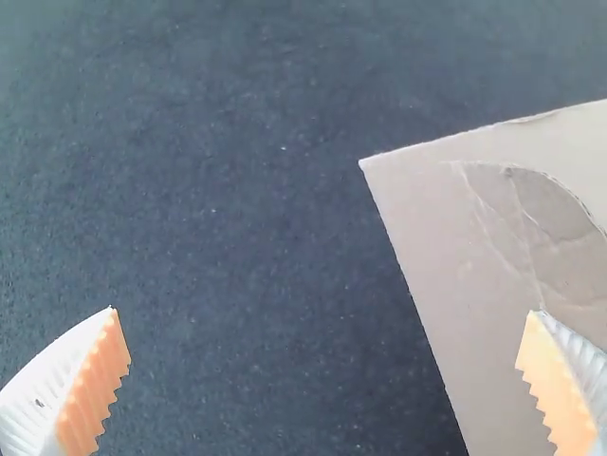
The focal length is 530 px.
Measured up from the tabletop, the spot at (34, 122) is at 0.000 metres.
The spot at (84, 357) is 0.149 metres above the tabletop.
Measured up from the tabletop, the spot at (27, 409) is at 0.161 metres.
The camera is 0.259 metres above the tabletop.
